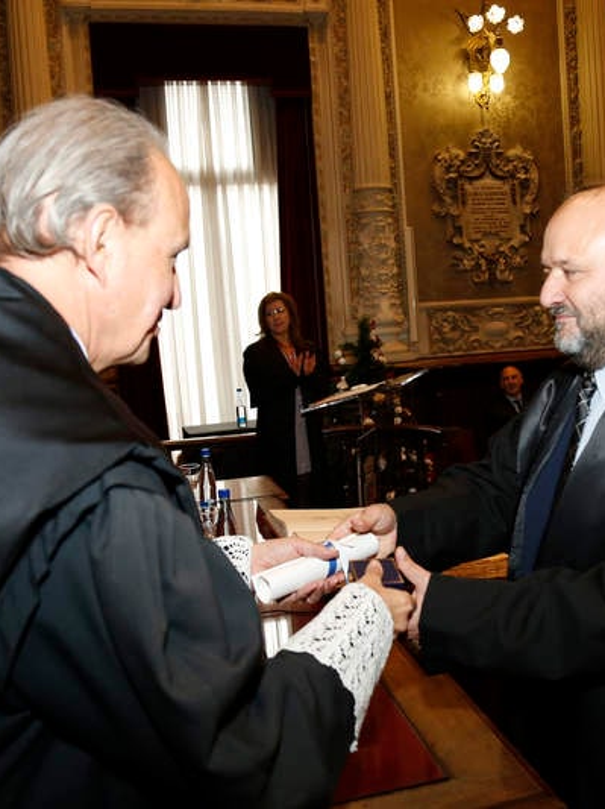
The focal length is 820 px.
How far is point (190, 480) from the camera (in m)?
2.832
